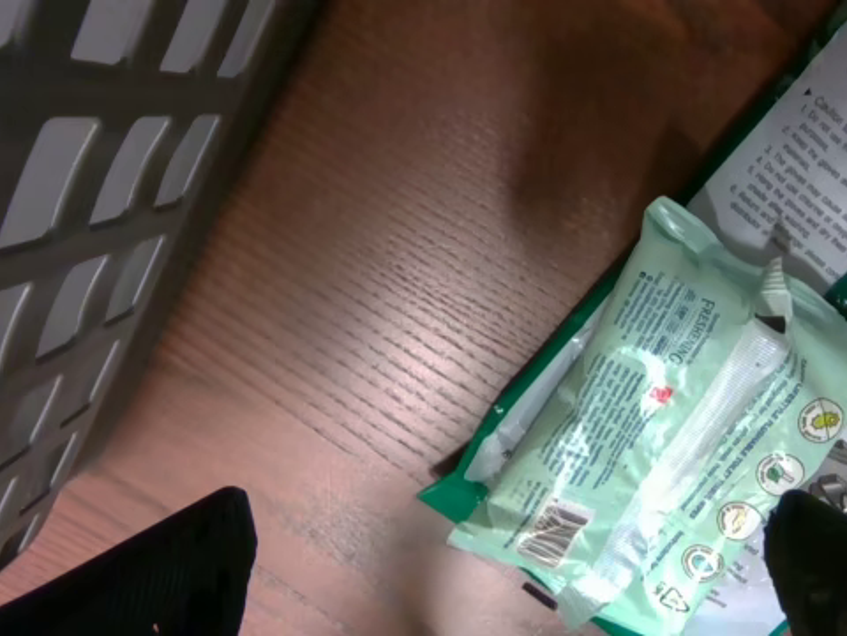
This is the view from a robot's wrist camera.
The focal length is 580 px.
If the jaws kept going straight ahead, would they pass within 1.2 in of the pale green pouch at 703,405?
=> No.
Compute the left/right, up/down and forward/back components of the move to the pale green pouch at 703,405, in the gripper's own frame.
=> Right: 2.2 in / down: 0.9 in / forward: 2.6 in.
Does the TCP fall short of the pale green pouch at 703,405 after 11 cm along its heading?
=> No.
